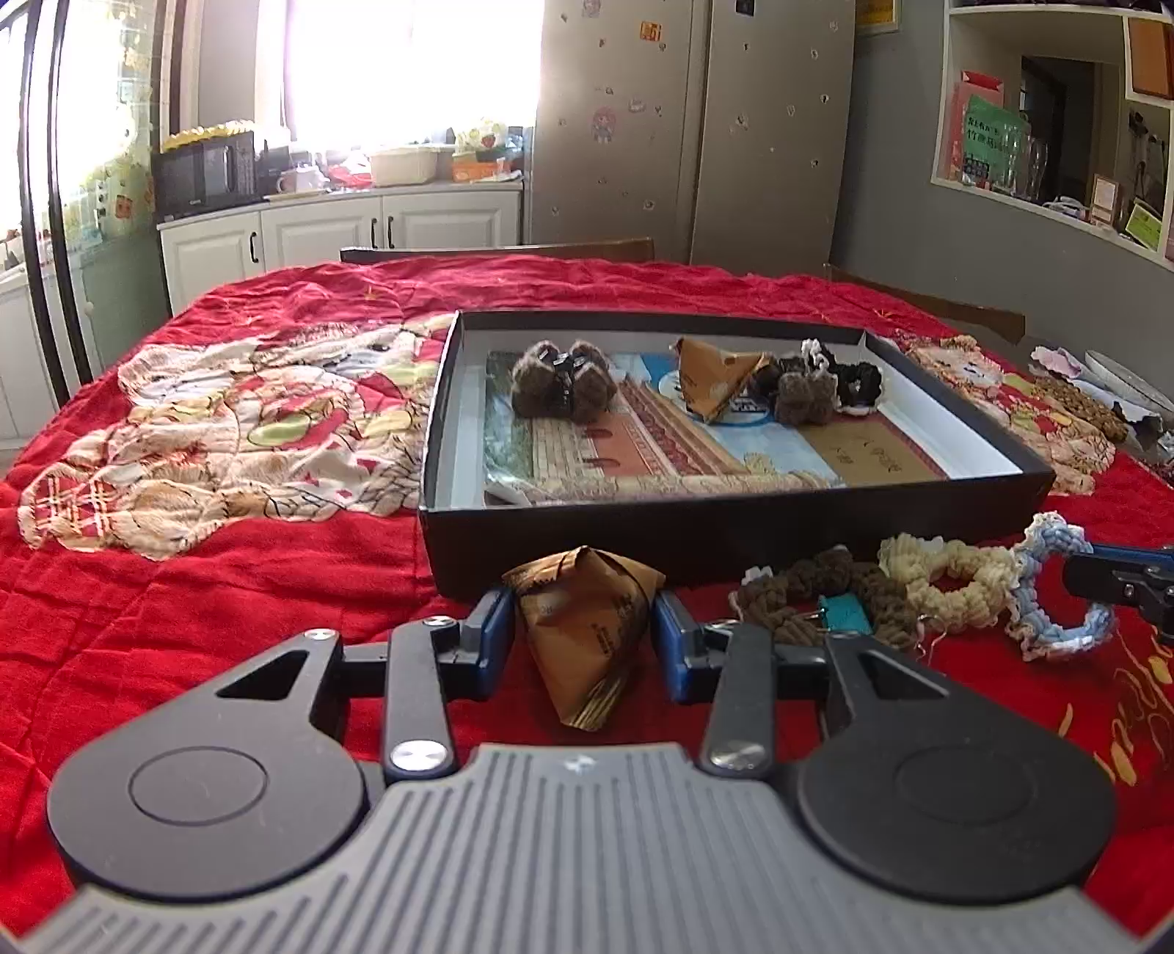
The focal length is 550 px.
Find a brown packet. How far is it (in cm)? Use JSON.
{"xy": [588, 632], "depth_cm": 13.4}
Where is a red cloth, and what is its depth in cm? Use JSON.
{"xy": [221, 588], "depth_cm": 17.9}
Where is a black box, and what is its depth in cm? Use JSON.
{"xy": [734, 529], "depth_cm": 19.0}
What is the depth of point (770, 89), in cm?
119.4
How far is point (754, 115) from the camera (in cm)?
123.4
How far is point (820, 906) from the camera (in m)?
0.034
